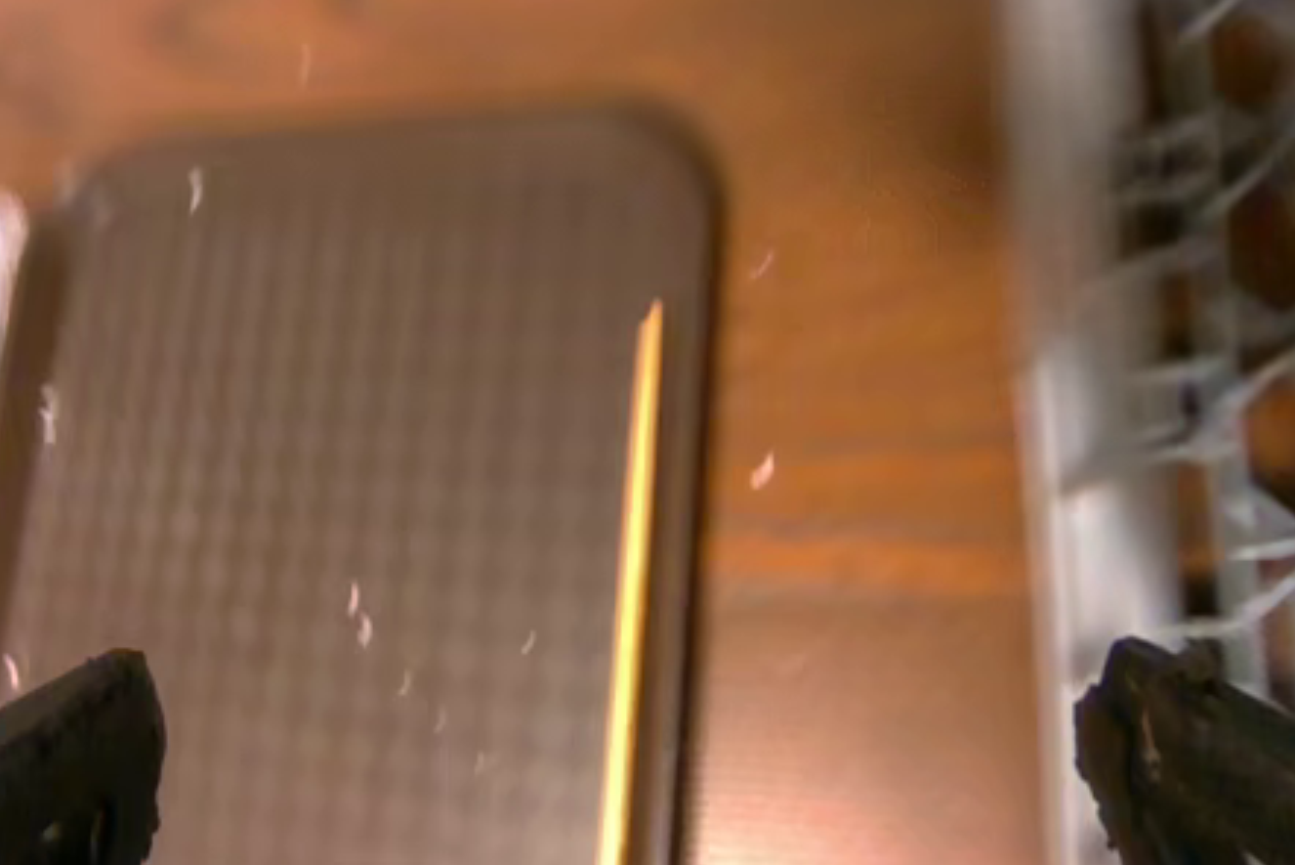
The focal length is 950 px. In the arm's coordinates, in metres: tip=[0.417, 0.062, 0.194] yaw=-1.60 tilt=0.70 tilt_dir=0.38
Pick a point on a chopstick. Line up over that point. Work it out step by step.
Chopstick: at (634, 546)
Spot straight below the gripper: (829, 630)
Gap right in the picture ≈ -0.060 m
Gap up in the picture ≈ 0.025 m
Picture right, in the arm's axes = (cos(yaw), sin(yaw)) = (cos(-1.60), sin(-1.60)) = (-0.029, -1.000)
Picture up, in the arm's axes = (-sin(yaw), cos(yaw)) = (1.000, -0.029)
Move = gap right · picture right + gap up · picture up = -0.060 · (-0.029, -1.000) + 0.025 · (1.000, -0.029) = (0.027, 0.059) m
New position = tip + move = (0.417, 0.062) + (0.027, 0.059) = (0.444, 0.121) m
Length of the move = √(0.027² + 0.059²) = 0.065 m
Lined up already (within 0.02 m)? 0.065 ≥ 0.02, so no
